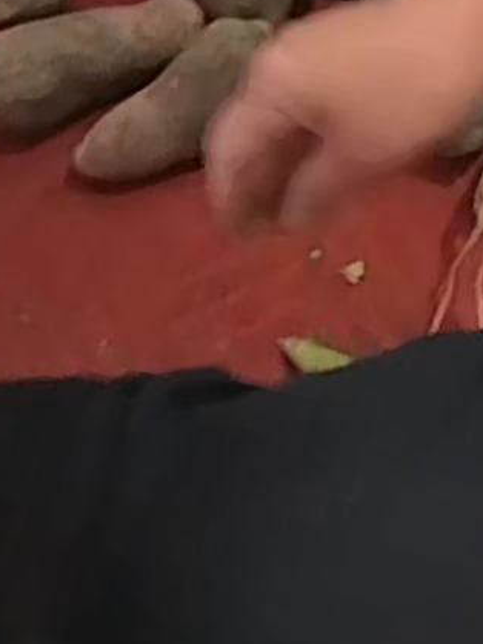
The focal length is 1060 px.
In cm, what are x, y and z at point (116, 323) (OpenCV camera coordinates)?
(-8.2, 0.0, 70.7)

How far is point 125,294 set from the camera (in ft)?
2.347

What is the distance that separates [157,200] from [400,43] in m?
0.404

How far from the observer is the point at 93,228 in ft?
2.433

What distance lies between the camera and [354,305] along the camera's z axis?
2.319 feet

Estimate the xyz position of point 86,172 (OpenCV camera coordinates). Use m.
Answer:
(-0.105, -0.102, 0.720)

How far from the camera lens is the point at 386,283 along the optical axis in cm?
71.2

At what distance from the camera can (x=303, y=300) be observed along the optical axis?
705 millimetres

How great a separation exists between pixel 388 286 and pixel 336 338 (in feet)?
0.182

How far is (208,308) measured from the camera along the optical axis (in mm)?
700

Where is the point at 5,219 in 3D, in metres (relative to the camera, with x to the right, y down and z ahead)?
(-0.166, -0.074, 0.753)

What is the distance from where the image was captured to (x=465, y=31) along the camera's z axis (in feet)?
1.108

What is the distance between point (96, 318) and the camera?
27.98 inches

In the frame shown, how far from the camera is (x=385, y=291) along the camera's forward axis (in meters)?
0.711

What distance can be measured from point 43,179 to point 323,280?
0.217 metres

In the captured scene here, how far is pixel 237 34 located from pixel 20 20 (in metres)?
0.153
